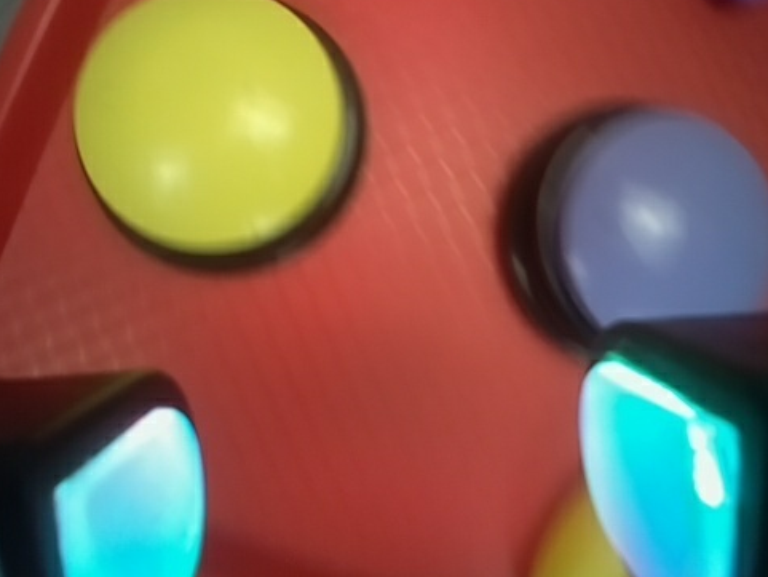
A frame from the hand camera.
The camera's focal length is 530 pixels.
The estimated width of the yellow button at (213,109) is 0.070 meters.
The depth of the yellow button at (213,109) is 0.133 meters.
